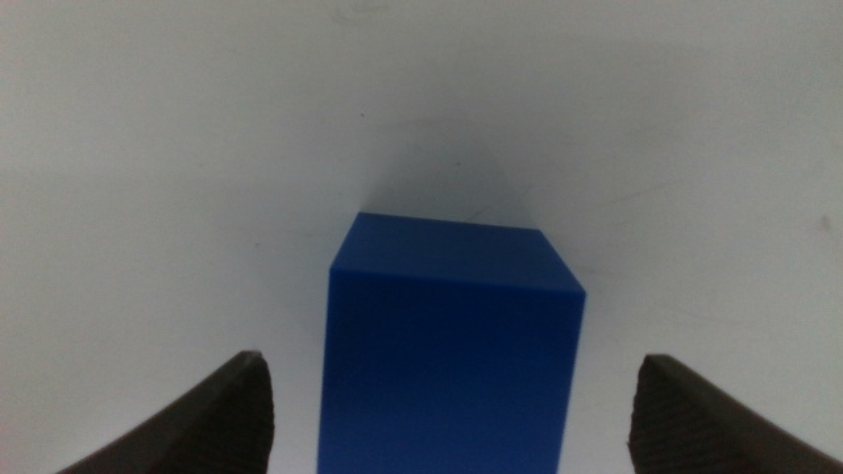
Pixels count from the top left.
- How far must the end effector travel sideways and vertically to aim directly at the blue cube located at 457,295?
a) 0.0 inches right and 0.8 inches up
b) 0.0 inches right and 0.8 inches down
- a
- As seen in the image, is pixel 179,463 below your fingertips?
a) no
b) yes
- b
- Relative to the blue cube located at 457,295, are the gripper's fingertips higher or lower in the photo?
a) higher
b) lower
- b
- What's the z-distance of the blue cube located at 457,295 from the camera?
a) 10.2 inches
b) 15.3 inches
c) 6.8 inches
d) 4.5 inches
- d
